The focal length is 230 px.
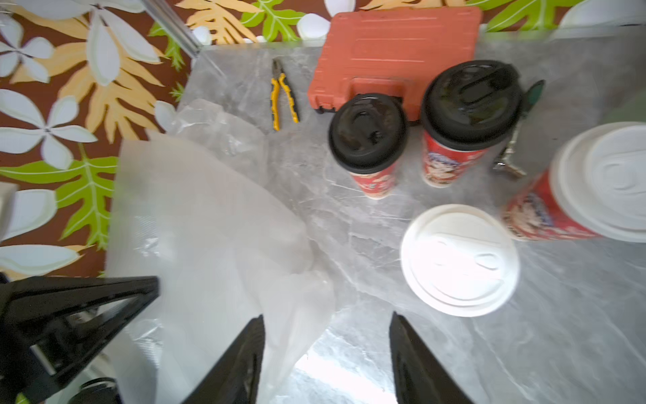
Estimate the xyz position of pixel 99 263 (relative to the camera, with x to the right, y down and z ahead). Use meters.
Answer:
(-0.567, 0.147, 0.577)

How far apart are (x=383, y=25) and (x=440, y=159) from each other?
292 millimetres

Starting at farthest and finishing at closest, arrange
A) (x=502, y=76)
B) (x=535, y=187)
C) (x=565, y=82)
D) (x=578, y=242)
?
(x=565, y=82) > (x=578, y=242) > (x=535, y=187) > (x=502, y=76)

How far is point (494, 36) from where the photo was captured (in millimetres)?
418

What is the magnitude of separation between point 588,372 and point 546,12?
50.3cm

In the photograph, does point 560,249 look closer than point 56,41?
Yes

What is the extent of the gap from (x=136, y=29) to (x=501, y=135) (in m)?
0.792

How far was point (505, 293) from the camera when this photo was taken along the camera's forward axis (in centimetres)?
17.9

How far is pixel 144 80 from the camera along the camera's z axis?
593 millimetres

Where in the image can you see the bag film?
(210, 227)

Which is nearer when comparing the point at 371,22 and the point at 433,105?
the point at 433,105

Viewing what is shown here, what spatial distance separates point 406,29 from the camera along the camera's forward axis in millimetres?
397

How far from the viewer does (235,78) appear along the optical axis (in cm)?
58.4

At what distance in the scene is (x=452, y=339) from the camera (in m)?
0.324

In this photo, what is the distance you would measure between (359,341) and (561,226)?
0.288 m

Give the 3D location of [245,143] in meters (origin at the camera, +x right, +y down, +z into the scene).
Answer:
(-0.167, -0.119, 0.499)

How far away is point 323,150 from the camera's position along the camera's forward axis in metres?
0.455

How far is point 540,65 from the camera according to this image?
0.372m
